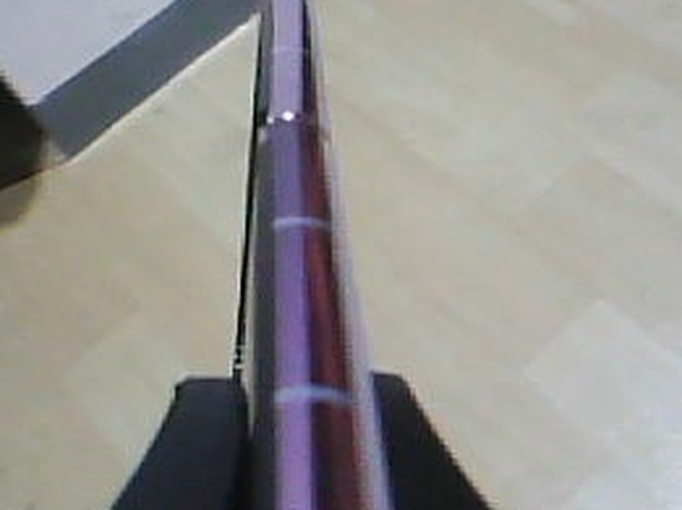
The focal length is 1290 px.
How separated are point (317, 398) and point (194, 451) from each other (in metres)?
0.011

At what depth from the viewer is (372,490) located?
9.4cm

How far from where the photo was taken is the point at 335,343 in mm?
107

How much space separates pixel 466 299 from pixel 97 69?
595mm

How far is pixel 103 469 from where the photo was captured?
1.440 metres

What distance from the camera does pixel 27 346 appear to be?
1.569 meters

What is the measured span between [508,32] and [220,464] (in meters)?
1.561

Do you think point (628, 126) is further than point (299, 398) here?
Yes

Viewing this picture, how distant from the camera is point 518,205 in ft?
4.804

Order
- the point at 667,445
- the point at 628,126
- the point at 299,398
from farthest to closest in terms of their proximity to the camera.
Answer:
the point at 628,126
the point at 667,445
the point at 299,398

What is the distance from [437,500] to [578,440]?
4.022 ft

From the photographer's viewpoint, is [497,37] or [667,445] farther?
[497,37]

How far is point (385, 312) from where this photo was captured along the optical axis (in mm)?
1425

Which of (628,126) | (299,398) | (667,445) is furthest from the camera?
(628,126)

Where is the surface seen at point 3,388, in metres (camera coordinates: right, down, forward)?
(-0.403, 0.159, 1.545)

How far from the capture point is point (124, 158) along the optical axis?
1.699m

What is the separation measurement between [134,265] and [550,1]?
619 millimetres

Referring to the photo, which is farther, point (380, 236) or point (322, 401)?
point (380, 236)

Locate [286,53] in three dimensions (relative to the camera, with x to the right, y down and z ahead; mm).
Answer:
(-7, -27, 174)

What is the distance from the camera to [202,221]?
1.598 meters

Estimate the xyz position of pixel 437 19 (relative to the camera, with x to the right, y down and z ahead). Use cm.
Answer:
(12.6, -30.6, 166.5)

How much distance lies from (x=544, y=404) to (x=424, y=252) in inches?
9.34

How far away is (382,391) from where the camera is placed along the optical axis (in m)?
0.115
